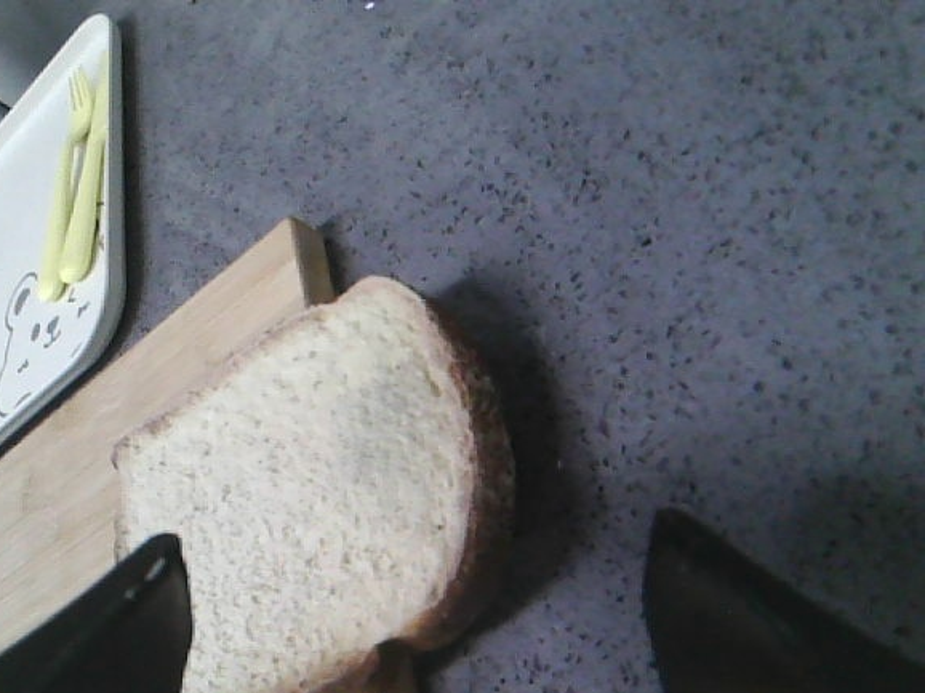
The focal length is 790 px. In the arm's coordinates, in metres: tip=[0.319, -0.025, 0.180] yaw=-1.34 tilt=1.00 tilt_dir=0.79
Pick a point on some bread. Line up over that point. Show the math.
Bread: pixel (328, 480)
Where the gripper would land: (659, 626)
Error right in the picture ~ -0.068 m
Error up in the picture ~ 0.040 m
Picture right, in the arm's axes = (cos(yaw), sin(yaw)) = (cos(-1.34), sin(-1.34)) = (0.229, -0.973)
Picture up, in the arm's axes = (-sin(yaw), cos(yaw)) = (0.973, 0.229)
Move = error right * picture right + error up * picture up = -0.068 * (0.229, -0.973) + 0.040 * (0.973, 0.229) = (0.023, 0.075) m
Target = tip + move = (0.319, -0.025) + (0.023, 0.075) = (0.342, 0.050) m
Length of the move = sqrt(0.023**2 + 0.075**2) = 0.078 m
Lined up already (within 0.02 m)? 0.078 >= 0.02, so no
